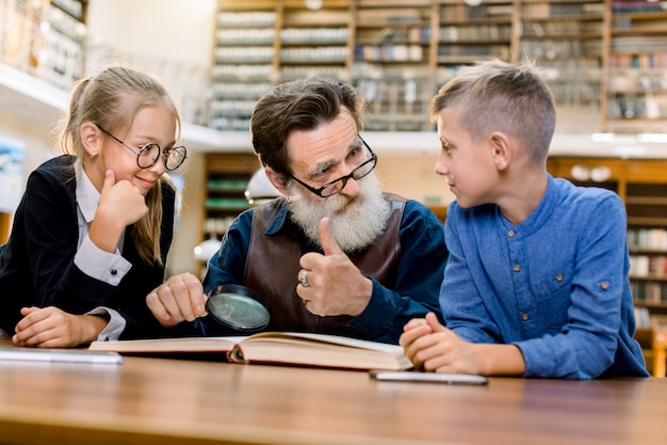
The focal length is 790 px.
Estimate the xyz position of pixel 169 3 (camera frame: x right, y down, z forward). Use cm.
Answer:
(-268, -358, 1291)

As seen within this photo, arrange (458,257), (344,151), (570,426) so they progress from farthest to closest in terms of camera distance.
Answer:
(344,151), (458,257), (570,426)

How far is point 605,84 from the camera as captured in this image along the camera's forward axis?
11094 millimetres

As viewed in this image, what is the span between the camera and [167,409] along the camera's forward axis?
68cm

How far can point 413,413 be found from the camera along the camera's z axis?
2.44 ft

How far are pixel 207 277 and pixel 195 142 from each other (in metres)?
10.1

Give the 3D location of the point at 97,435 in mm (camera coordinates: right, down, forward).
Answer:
(-175, 158, 583)

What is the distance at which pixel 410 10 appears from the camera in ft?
40.0

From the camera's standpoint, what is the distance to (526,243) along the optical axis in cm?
148

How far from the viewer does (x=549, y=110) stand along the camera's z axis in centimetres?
160

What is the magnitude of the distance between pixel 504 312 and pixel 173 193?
0.95m

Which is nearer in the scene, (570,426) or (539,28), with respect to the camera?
(570,426)

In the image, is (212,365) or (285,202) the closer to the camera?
(212,365)

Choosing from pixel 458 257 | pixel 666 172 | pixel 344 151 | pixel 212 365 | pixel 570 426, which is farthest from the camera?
pixel 666 172

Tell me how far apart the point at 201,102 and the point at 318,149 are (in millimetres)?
10891

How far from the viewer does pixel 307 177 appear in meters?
2.01

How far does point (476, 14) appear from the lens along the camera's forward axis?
11.8 metres

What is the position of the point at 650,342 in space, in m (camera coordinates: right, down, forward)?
(4.06, 1.53, 10.09)

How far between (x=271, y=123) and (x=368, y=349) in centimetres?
95

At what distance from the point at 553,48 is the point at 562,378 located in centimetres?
1103

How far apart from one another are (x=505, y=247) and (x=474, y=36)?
423 inches

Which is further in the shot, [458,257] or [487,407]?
[458,257]

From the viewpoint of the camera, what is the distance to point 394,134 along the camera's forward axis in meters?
11.1
